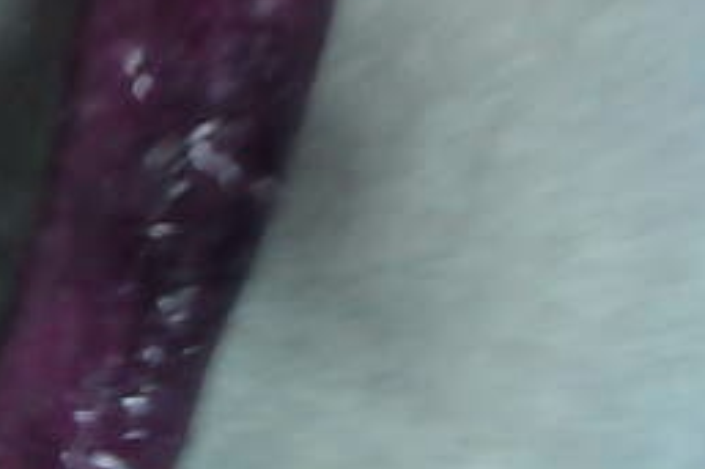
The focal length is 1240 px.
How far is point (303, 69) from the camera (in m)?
0.185
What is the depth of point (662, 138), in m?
0.222
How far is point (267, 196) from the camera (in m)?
0.183
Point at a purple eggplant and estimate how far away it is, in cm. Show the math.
Pixel: (149, 333)
Endpoints: (20, 283), (218, 338)
Size in pixels = √((218 − 20)² + (338 − 283)²) = 205 px
Physical size ≈ 2.9 cm
Depth = focal length × physical size / size in pixels = 1240 × 2.9 / 205 = 17.5 cm
